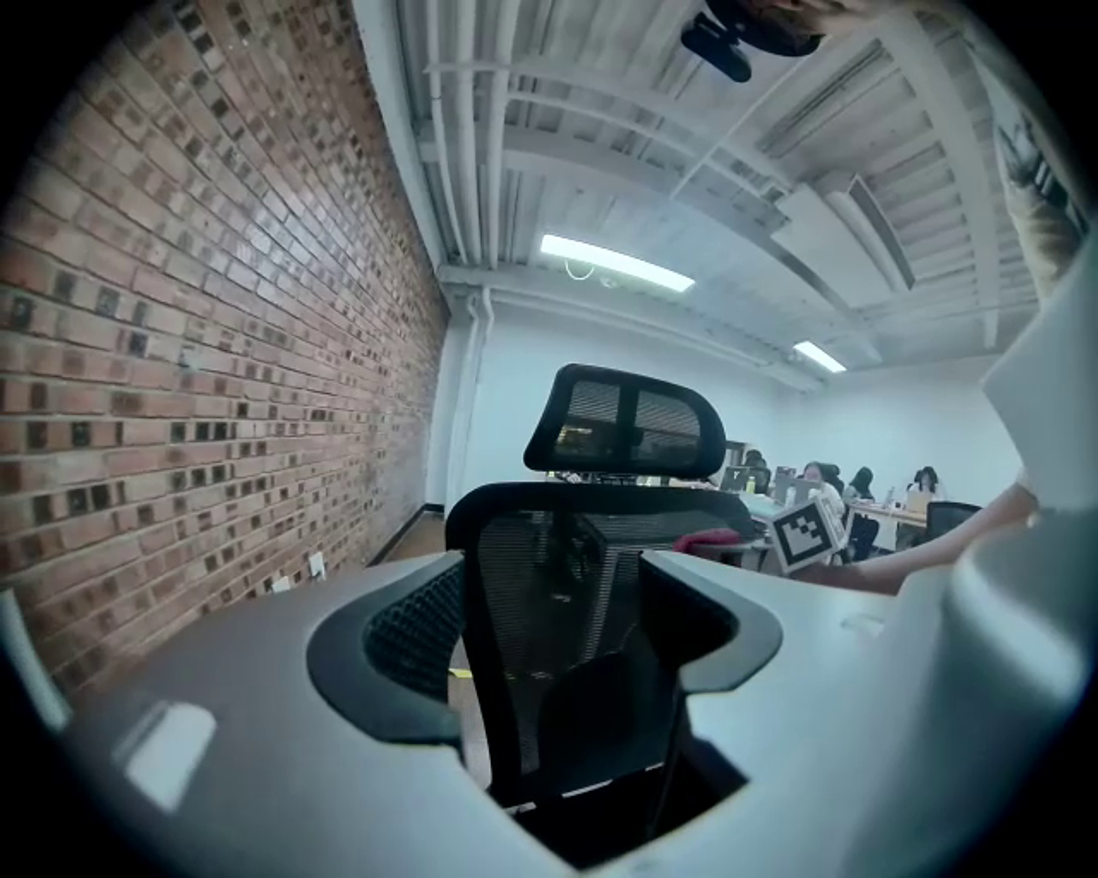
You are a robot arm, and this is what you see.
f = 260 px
What's the headrest seen at x=604, y=419's width in cm? No need to be exact.
My estimate is 17 centimeters.
